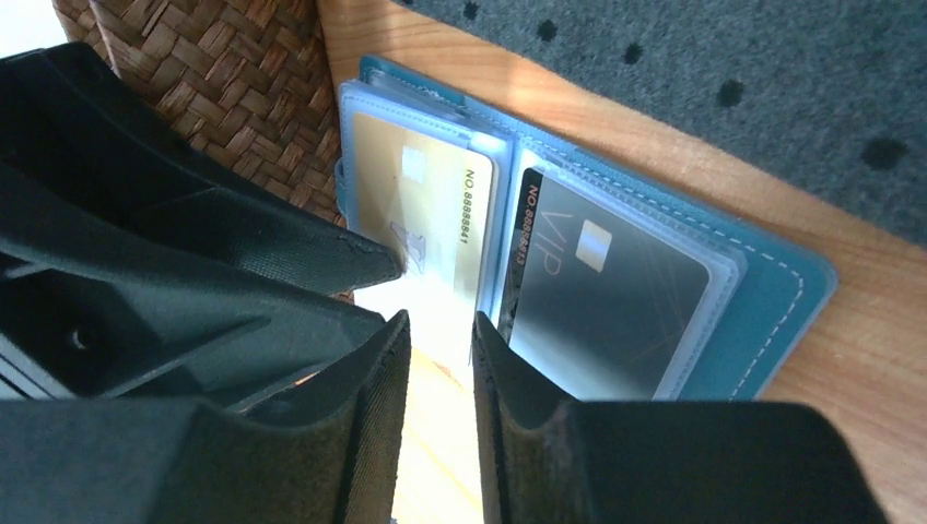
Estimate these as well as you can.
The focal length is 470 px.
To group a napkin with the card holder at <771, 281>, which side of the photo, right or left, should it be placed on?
right
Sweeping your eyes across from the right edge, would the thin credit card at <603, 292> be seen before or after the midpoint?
before
